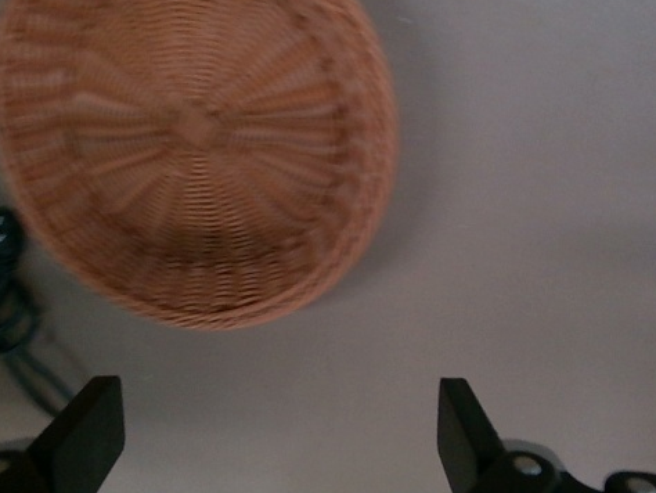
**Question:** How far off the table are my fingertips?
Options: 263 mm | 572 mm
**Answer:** 263 mm

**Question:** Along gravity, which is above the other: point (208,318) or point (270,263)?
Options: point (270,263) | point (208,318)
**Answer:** point (208,318)

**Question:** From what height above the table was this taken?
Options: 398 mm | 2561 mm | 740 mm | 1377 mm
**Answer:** 398 mm

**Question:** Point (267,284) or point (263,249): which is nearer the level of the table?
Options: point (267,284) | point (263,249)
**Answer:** point (263,249)

